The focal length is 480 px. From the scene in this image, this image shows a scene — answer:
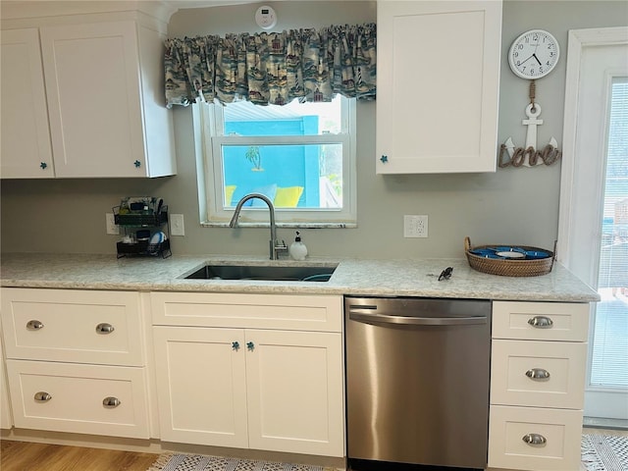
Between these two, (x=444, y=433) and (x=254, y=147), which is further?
(x=254, y=147)

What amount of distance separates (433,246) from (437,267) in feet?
0.62

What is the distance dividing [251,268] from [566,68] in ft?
5.90

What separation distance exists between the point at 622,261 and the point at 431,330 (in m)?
1.17

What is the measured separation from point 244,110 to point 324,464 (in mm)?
1838

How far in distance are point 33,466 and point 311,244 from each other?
171cm

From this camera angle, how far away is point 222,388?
2.18 m

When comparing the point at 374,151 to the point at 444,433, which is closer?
the point at 444,433

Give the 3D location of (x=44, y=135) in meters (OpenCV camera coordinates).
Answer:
(-1.34, -0.50, 2.40)

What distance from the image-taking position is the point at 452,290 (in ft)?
6.36

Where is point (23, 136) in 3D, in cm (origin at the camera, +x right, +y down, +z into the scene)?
(-147, -50, 243)

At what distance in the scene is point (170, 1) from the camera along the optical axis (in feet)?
7.77

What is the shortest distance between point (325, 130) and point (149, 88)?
909 millimetres

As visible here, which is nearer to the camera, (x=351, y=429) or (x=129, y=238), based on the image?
(x=351, y=429)

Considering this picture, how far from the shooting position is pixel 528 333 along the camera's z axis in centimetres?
192

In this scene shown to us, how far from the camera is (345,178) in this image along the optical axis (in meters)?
2.58

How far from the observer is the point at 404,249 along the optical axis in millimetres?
2504

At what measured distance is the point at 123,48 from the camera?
228 cm

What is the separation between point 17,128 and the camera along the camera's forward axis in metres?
2.43

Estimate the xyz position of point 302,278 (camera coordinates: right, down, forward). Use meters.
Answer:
(-0.06, 0.22, 2.51)

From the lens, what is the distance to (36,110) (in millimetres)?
2385
